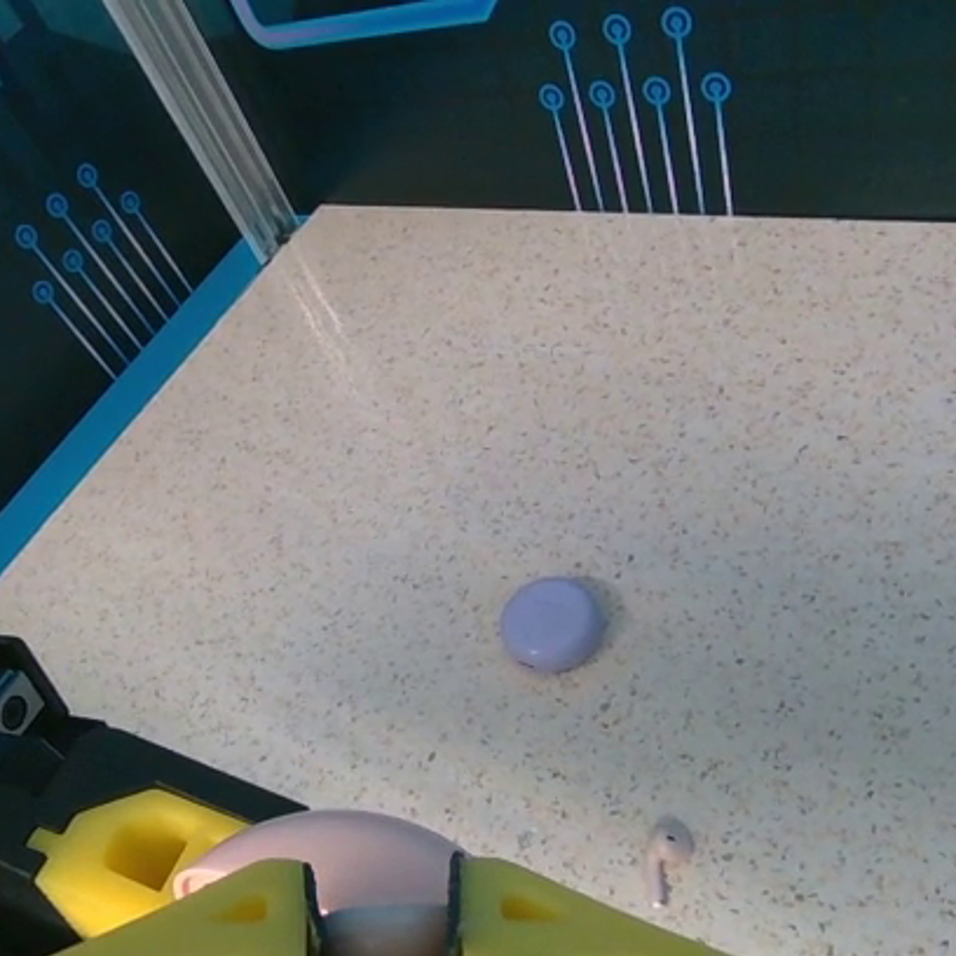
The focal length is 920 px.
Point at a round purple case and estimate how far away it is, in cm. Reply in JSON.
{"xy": [556, 624], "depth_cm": 43.7}
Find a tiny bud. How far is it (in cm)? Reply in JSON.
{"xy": [666, 861], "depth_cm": 36.7}
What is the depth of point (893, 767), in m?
0.359
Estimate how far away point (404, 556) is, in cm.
52.8
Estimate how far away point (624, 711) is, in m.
0.418
